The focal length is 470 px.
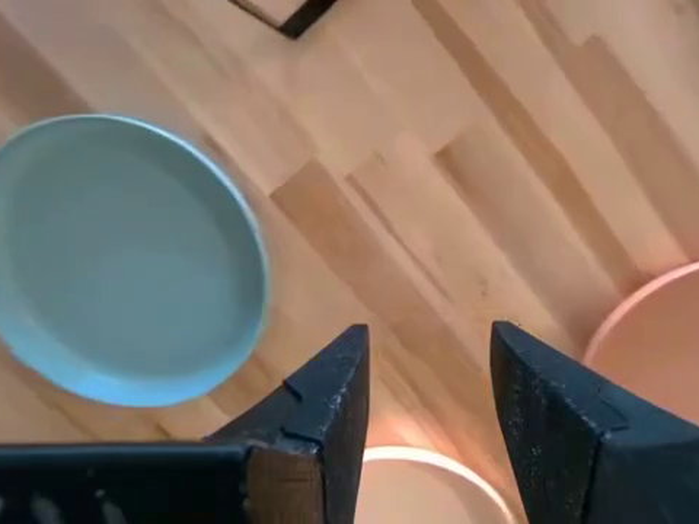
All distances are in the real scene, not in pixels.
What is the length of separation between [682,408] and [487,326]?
152 mm

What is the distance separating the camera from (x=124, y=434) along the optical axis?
1.173ft

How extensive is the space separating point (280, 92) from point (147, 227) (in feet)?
0.392

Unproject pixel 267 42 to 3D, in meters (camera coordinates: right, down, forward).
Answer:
(-0.046, -0.123, 0.269)

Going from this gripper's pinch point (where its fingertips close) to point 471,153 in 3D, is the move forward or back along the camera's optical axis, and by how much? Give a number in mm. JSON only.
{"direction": "forward", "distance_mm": 166}

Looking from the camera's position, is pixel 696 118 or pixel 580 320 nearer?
pixel 696 118

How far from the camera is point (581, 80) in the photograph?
0.839ft

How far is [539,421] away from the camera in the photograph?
7.5 centimetres

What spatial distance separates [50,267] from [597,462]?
1.137 feet

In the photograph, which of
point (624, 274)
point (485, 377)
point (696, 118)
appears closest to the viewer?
point (696, 118)

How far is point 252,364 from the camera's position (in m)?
0.330

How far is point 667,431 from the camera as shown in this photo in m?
0.057

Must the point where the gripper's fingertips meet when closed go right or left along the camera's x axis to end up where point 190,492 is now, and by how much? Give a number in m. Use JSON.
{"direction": "left", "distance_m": 0.031}

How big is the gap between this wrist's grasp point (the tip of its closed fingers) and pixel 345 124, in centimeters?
19.7

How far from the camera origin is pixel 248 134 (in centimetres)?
28.5

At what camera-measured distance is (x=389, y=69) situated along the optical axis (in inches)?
10.46

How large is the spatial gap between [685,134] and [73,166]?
0.363 meters

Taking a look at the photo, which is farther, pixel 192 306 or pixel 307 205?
pixel 192 306

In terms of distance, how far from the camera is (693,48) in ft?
0.802

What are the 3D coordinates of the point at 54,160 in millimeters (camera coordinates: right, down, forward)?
(-176, -61, 296)

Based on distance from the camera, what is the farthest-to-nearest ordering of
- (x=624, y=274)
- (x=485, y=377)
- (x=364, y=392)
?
(x=485, y=377) > (x=624, y=274) > (x=364, y=392)

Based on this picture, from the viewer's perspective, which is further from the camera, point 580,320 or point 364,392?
point 580,320

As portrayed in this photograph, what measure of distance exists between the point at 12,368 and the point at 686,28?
47.9 centimetres

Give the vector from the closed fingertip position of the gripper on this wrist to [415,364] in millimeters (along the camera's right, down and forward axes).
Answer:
(26, 51, 211)

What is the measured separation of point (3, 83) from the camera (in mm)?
290

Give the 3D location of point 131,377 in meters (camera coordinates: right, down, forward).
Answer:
(-0.150, 0.080, 0.338)

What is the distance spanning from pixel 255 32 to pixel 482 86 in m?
0.131
